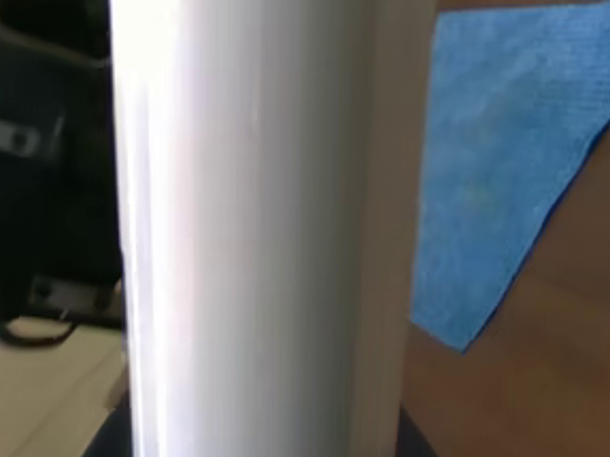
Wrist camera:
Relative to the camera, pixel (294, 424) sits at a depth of 6.3 cm.
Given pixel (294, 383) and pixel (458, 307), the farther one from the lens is pixel (458, 307).
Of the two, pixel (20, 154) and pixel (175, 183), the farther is pixel (20, 154).
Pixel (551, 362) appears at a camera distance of 44.0 cm.
